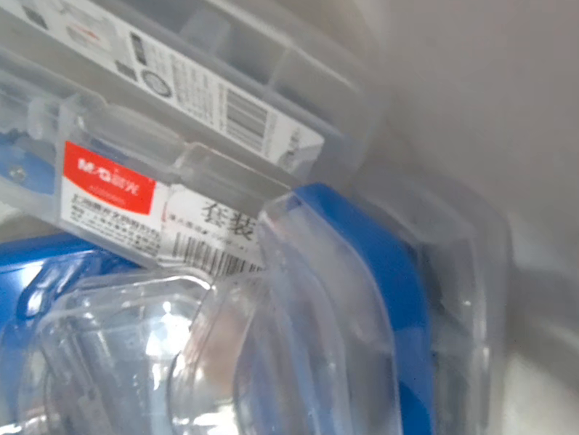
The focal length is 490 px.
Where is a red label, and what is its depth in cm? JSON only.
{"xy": [108, 181], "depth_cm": 12.6}
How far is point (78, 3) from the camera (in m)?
0.100
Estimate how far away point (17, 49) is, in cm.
11.7
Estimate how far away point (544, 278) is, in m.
0.118
